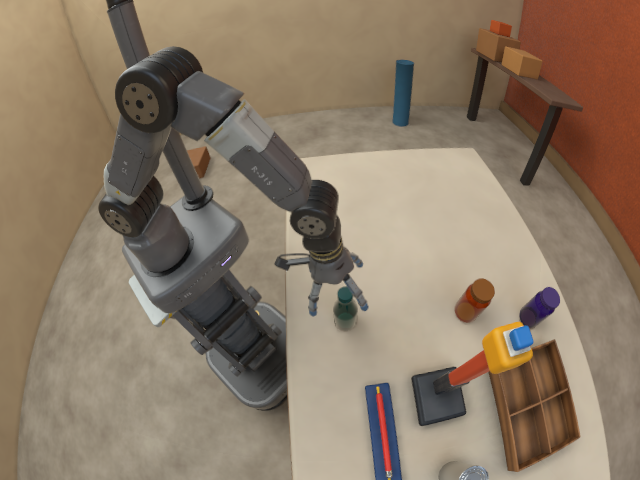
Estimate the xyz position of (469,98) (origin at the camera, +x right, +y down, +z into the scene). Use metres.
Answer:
(1.959, -1.854, 3.012)

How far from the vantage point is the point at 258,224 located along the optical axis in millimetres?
2069

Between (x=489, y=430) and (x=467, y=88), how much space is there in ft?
12.167

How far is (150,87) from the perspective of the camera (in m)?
0.230

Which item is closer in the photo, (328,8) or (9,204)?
(9,204)

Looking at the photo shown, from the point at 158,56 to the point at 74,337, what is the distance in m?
2.385

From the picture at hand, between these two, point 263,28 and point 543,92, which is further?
point 263,28

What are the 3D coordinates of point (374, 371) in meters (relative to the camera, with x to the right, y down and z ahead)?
(0.134, 0.322, 0.631)

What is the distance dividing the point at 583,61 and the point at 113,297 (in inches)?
183.91

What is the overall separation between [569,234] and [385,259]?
2135 mm

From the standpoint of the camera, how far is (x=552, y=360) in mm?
545

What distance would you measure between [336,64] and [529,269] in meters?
2.869

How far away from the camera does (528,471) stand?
38.9 cm

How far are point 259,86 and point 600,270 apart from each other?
3850 millimetres

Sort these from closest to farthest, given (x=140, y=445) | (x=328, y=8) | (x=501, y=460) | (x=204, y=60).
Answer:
(x=501, y=460) → (x=140, y=445) → (x=328, y=8) → (x=204, y=60)

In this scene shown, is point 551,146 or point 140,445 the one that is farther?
point 551,146

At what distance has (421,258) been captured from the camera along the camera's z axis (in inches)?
32.36

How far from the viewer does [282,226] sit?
203.5 centimetres

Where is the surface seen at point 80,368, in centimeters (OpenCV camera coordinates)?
(-174.6, 93.7, 137.5)

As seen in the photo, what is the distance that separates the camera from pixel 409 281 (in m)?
0.778

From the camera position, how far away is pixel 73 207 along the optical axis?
87.89 inches

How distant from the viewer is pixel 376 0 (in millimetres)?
2110

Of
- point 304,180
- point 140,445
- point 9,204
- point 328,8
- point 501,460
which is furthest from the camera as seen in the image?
point 328,8
